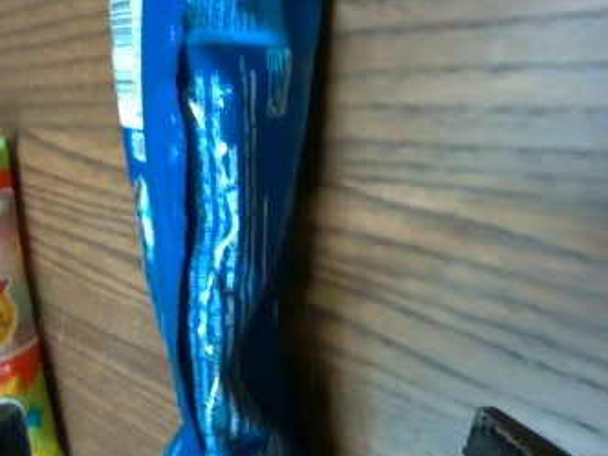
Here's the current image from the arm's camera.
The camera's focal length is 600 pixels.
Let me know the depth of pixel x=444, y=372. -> approx. 148mm
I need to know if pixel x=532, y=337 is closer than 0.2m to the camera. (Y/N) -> Y
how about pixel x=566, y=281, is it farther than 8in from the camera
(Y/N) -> N
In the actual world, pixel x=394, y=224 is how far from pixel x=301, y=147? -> approx. 31mm
